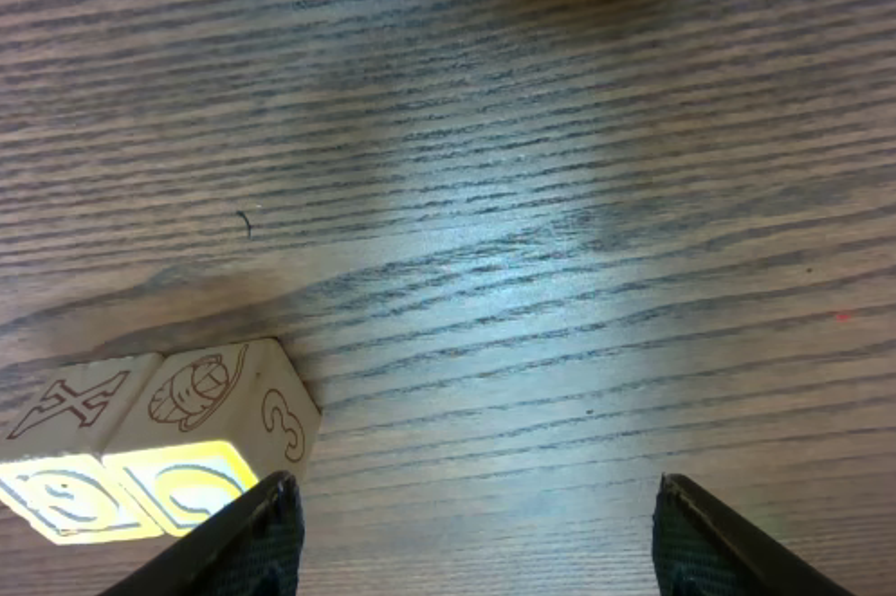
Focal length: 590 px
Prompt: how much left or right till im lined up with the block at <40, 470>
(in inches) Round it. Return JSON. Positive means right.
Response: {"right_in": -4}

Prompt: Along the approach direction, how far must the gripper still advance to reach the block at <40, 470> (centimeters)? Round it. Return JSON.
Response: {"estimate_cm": 2}

